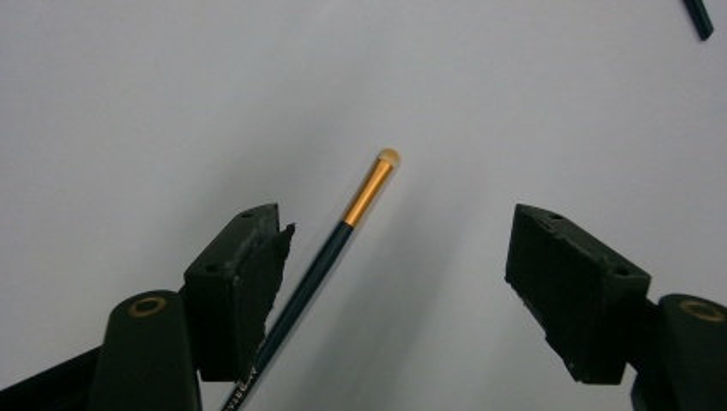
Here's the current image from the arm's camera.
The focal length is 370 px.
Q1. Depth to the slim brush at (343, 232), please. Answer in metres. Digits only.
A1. 0.174

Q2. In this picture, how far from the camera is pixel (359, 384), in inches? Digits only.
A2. 6.2

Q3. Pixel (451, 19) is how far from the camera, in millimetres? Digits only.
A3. 207

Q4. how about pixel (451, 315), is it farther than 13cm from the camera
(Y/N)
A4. Y

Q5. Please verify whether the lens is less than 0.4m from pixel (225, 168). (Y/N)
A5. Y

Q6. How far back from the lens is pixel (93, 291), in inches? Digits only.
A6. 6.8

